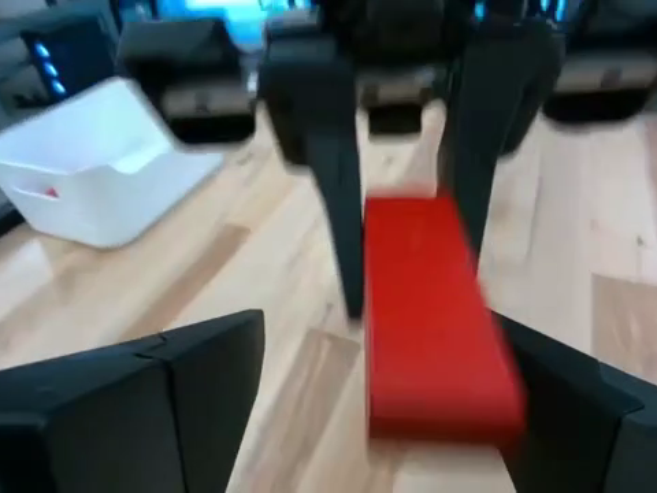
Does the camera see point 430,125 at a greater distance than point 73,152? Yes
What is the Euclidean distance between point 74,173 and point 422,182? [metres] 0.303
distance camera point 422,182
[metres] 0.435
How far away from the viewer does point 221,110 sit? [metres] 0.173
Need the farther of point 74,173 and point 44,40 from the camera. point 44,40
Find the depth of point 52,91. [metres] 3.110
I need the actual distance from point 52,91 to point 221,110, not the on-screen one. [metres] 3.666
